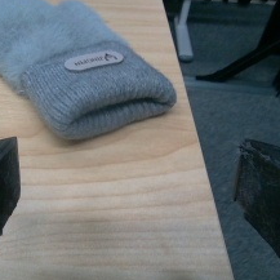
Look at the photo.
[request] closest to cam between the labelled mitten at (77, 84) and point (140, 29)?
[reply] The labelled mitten at (77, 84).
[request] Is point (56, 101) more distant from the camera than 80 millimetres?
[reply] Yes.
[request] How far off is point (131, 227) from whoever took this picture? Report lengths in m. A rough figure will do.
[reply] ~0.13 metres.
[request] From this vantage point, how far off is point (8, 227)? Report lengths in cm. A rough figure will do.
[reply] ~12 centimetres.
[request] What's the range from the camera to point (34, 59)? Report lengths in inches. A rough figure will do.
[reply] ~7 inches.
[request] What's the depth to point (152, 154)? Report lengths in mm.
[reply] ~166 millimetres.
